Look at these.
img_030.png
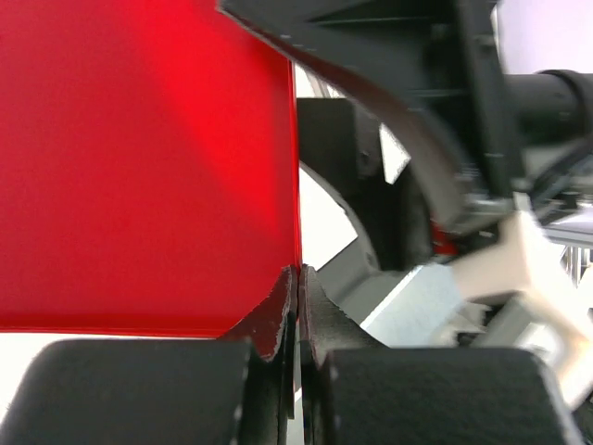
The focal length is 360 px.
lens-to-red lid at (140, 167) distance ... 15.8 centimeters
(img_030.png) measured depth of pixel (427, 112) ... 9.9 centimeters
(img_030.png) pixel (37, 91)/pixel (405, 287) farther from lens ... pixel (405, 287)
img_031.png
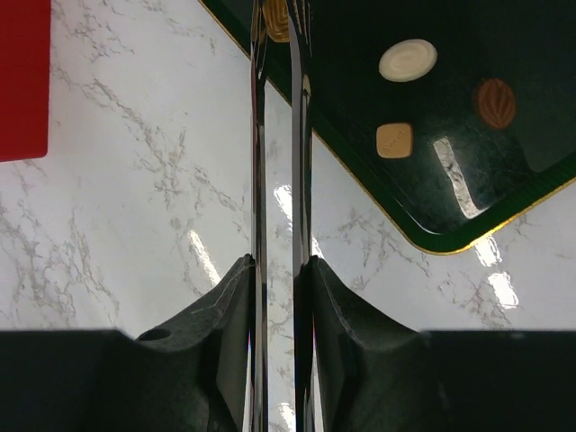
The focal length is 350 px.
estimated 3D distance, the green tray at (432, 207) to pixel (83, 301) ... 42.5 centimeters
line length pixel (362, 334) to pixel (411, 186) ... 22.5 centimeters
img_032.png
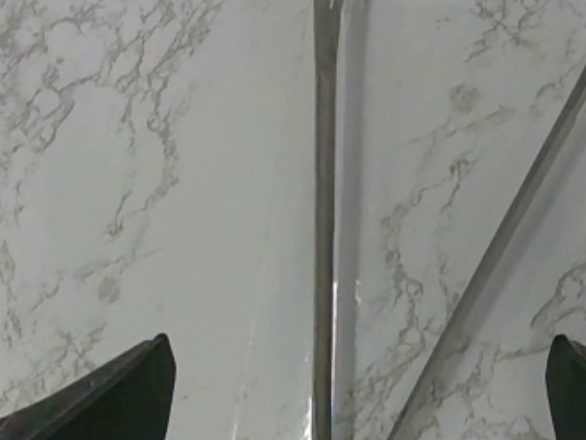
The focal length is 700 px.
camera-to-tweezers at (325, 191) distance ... 31.8 centimeters
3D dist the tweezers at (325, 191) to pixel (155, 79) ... 11.1 centimeters
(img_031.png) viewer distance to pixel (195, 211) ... 35.2 centimeters
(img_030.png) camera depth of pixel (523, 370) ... 3.2 centimeters
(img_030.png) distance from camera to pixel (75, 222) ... 16.1 centimeters
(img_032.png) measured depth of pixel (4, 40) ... 40.6 centimeters
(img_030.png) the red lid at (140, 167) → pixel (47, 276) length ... 6.6 centimeters
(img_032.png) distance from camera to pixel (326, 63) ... 32.8 centimeters
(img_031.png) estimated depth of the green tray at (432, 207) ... 27.5 centimeters
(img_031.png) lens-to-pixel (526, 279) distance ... 27.0 centimeters
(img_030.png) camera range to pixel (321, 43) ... 11.6 centimeters
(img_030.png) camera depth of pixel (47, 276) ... 16.2 centimeters
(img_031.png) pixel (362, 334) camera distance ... 7.2 centimeters
